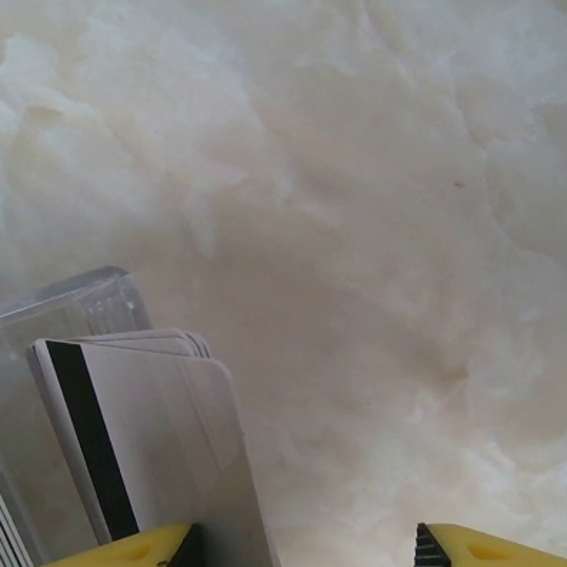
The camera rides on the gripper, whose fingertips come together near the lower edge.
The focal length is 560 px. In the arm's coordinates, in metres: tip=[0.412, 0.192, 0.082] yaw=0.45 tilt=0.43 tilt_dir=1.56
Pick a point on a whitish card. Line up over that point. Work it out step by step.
Whitish card: at (157, 447)
Where the gripper would land: (260, 443)
Error right in the picture ~ -0.025 m
Error up in the picture ~ 0.019 m
Picture right, in the arm's axes = (cos(yaw), sin(yaw)) = (cos(0.45), sin(0.45)) = (0.900, 0.435)
Picture up, in the arm's axes = (-sin(yaw), cos(yaw)) = (-0.435, 0.900)
Move = error right * picture right + error up * picture up = -0.025 * (0.900, 0.435) + 0.019 * (-0.435, 0.900) = (-0.031, 0.006) m
Target = tip + move = (0.412, 0.192) + (-0.031, 0.006) = (0.381, 0.198) m
Distance to move = sqrt((-0.031)**2 + 0.006**2) = 0.032 m
Lined up before moving (within 0.02 m)? 0.032 >= 0.02, so no
